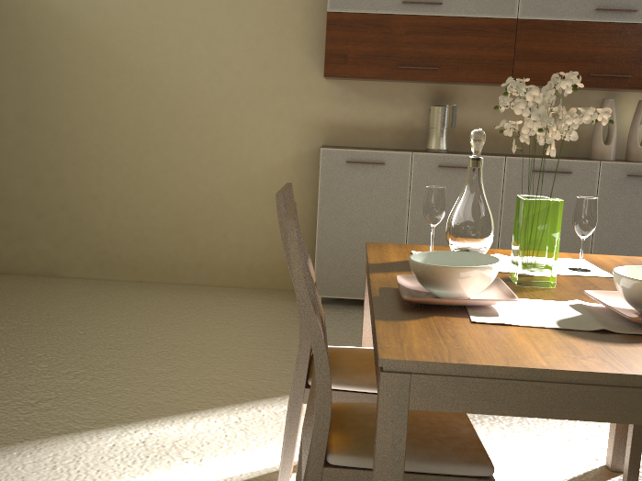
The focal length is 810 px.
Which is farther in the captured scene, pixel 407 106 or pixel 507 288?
pixel 407 106

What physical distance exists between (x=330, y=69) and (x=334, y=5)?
382mm

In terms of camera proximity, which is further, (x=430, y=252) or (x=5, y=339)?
(x=5, y=339)

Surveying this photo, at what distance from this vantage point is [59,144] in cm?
555

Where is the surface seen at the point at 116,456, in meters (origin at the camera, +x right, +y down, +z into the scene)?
(-0.73, 0.77, 2.89)

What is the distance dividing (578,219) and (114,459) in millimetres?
1776

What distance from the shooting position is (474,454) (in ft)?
6.32

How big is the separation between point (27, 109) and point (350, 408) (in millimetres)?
4178

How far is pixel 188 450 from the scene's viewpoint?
298cm

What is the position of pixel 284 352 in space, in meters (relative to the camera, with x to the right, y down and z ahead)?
(-0.19, 0.58, 4.23)

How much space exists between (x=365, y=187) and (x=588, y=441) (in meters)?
2.35

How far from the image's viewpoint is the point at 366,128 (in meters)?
5.46

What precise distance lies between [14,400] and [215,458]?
1.01 meters

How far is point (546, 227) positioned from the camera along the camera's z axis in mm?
2291

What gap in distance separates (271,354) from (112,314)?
1171mm

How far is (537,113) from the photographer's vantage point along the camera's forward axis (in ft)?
7.34

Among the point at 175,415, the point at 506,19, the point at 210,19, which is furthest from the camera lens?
the point at 210,19

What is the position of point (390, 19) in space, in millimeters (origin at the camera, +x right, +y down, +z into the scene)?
(427, -1354, 5014)

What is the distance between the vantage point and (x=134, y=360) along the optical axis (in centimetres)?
398

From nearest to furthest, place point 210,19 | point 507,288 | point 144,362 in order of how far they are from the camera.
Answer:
point 507,288, point 144,362, point 210,19

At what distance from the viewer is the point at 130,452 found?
2938 mm

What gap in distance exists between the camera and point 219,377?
379 centimetres

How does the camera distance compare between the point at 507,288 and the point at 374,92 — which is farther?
the point at 374,92
